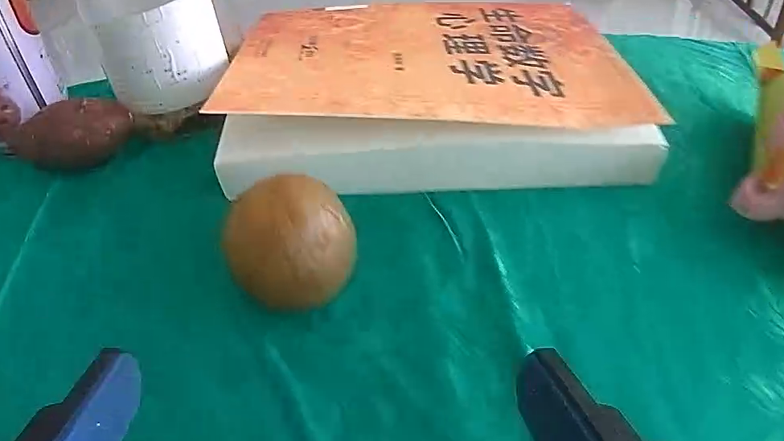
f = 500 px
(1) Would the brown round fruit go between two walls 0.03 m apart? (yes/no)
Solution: no
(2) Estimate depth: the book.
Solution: 0.226 m
